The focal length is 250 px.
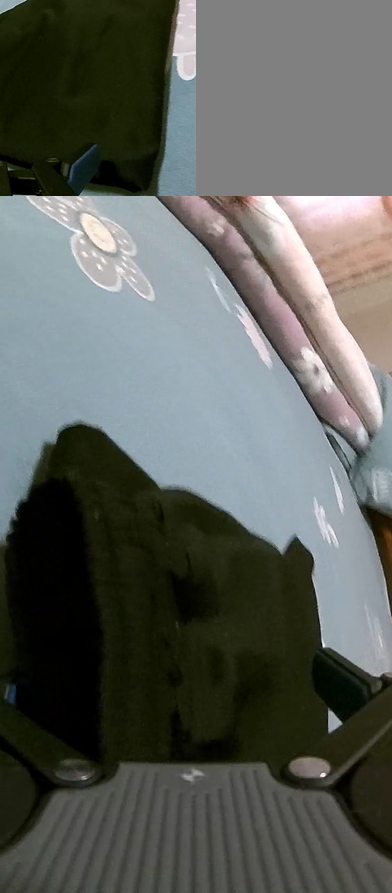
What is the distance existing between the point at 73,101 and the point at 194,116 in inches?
4.09

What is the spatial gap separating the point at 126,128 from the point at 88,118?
3.5cm

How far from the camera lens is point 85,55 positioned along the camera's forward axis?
24.0cm

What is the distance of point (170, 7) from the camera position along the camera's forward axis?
0.780ft

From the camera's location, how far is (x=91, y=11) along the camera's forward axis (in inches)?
10.40

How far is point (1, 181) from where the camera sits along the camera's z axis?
79 mm

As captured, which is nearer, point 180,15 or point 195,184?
point 195,184

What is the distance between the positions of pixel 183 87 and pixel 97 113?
0.248ft

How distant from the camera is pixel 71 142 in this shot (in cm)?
20.6

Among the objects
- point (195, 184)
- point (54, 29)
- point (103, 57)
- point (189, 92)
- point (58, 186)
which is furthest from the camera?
point (54, 29)

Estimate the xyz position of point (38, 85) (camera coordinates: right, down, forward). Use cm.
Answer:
(-6.0, -1.2, 25.0)

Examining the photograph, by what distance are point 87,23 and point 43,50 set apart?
0.182ft

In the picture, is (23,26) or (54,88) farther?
(23,26)

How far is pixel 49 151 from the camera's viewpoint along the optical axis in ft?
0.692

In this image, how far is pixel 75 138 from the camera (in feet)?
0.678

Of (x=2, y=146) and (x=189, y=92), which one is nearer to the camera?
(x=189, y=92)

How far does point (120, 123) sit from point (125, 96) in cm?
2.3

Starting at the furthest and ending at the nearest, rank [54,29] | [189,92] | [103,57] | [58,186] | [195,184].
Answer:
[54,29] → [103,57] → [189,92] → [195,184] → [58,186]

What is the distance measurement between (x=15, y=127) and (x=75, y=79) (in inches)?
3.06

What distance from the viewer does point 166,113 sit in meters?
0.201

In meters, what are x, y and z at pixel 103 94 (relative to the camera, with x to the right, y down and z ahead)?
(0.005, -0.003, 0.214)

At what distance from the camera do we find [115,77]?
216 millimetres

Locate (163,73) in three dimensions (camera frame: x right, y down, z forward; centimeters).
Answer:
(5.6, -2.1, 20.9)
